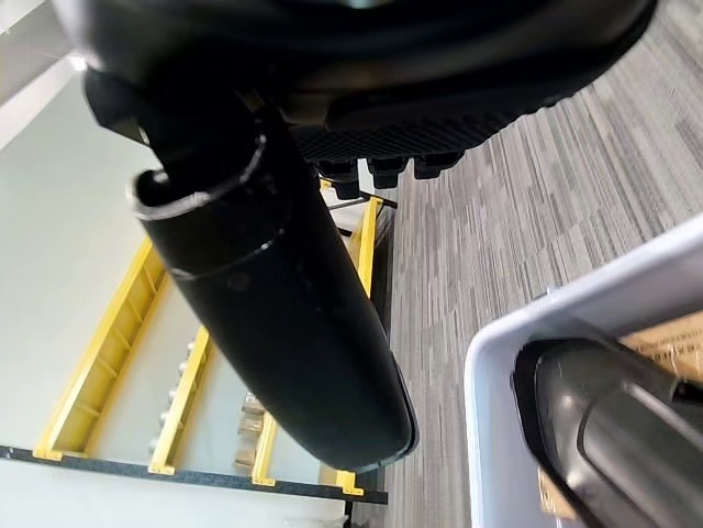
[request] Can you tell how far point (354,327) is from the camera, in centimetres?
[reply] Approximately 6.8cm.
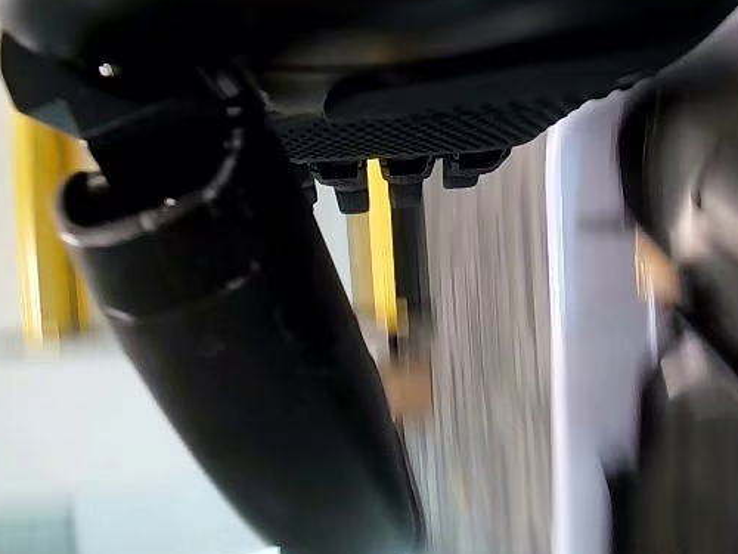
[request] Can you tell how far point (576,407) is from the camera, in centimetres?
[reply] Approximately 38.3cm.
